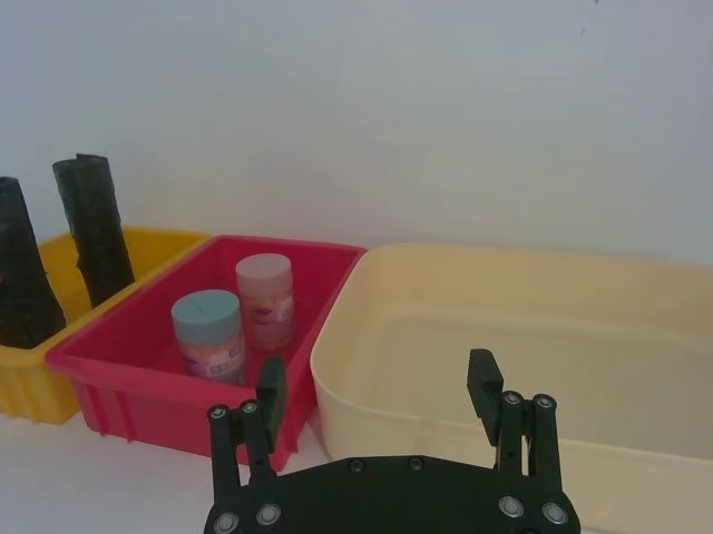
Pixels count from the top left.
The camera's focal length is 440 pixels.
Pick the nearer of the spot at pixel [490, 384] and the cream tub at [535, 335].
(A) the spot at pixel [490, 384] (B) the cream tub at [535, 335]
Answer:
(A) the spot at pixel [490, 384]
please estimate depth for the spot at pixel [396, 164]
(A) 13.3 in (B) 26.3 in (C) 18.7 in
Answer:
(C) 18.7 in
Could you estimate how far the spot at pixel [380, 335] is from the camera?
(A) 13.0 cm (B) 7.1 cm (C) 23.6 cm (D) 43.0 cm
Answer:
(D) 43.0 cm
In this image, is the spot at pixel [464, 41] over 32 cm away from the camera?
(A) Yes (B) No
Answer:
(A) Yes
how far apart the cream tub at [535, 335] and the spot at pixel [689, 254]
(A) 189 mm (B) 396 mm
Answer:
(A) 189 mm
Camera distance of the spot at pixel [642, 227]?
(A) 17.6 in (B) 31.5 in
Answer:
(A) 17.6 in
